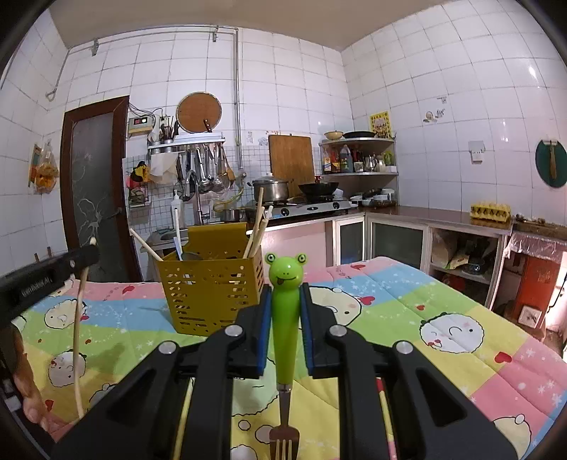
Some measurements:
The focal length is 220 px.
- What's the depth to the green frog-handled fork at column 284, row 311?
- The z-distance from the camera to the green frog-handled fork at column 284, row 311 is 0.10 metres.
- Range to the yellow utensil basket at column 209, row 294?
- The range from the camera to the yellow utensil basket at column 209, row 294 is 0.29 metres.
- Depth estimate for the spot at column 316, row 166, please.
- The spot at column 316, row 166 appears at a camera distance of 2.02 metres.
- What's the depth to the spot at column 100, row 214?
- In camera coordinates, the spot at column 100, row 214 has a depth of 1.23 metres.
- How far off is the spot at column 198, row 187 from whoever took this picture?
- The camera depth at the spot at column 198, row 187 is 1.45 metres.
- Q: distance between the green frog-handled fork at column 284, row 311 and the yellow utensil basket at column 209, row 294?
- In the real scene, the green frog-handled fork at column 284, row 311 and the yellow utensil basket at column 209, row 294 are separated by 0.22 metres, point to point.
- From where this photo was taken, how far away is the spot at column 406, row 174?
- The camera sees the spot at column 406, row 174 at a depth of 1.74 metres.
- From where the camera sits, does the spot at column 362, row 242 lie nearer than the spot at column 344, row 81? True or false?
- True
